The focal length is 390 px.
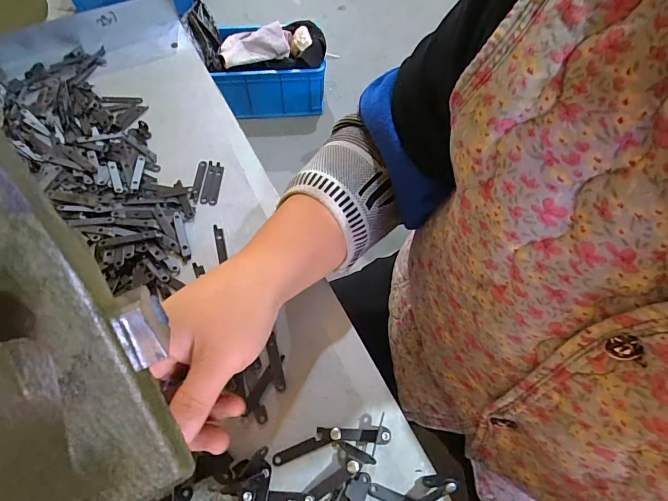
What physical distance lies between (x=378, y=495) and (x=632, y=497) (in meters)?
0.151

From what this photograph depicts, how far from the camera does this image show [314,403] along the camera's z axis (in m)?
0.302

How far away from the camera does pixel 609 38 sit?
16.9cm

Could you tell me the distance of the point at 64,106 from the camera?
447 millimetres

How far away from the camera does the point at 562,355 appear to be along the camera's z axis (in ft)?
0.729

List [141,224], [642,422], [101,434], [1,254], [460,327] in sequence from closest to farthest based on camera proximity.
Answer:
1. [1,254]
2. [101,434]
3. [642,422]
4. [460,327]
5. [141,224]

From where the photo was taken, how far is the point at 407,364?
0.423 m

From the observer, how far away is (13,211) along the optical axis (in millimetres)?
91

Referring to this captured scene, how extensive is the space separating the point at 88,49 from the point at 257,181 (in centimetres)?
32.8

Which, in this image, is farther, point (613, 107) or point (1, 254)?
point (613, 107)

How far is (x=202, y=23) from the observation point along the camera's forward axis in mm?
1505

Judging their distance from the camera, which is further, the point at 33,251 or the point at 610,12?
the point at 610,12

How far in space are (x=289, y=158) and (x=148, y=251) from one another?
117.4 centimetres

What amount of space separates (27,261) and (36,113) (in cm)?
45.8

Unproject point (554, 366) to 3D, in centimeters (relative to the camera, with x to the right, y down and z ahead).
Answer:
(13.0, 6.8, 22.7)

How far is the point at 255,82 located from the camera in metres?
1.447

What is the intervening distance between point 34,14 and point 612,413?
175.8 cm

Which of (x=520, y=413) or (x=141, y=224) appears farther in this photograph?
(x=141, y=224)

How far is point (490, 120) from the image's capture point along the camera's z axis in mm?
203

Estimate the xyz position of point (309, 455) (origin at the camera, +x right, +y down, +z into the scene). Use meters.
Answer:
(-0.018, 0.151, 0.285)

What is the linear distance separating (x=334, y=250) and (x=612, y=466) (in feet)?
0.698

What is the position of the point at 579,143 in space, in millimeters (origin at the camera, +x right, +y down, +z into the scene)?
(117, -51, 183)

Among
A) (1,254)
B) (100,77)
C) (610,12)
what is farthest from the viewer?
(100,77)
